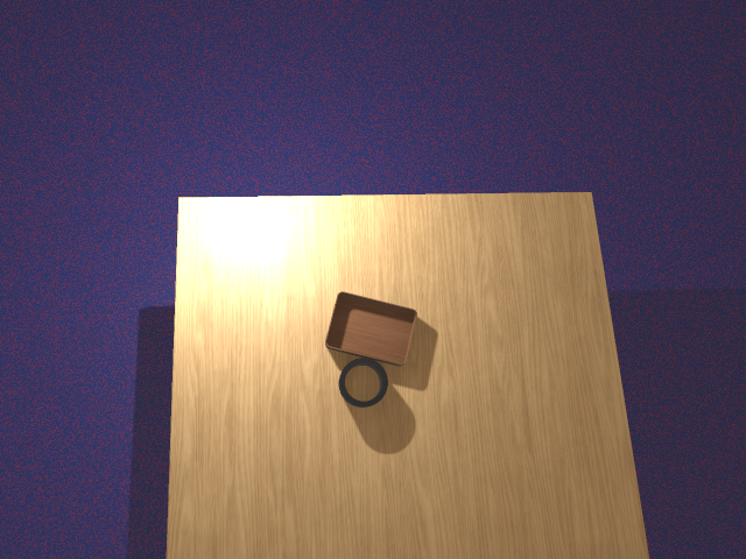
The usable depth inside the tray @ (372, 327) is 31 millimetres.
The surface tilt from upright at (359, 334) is 90°.
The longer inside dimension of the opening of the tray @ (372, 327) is 172 millimetres.
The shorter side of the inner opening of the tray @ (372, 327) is 118 millimetres.
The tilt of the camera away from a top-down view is 15°.
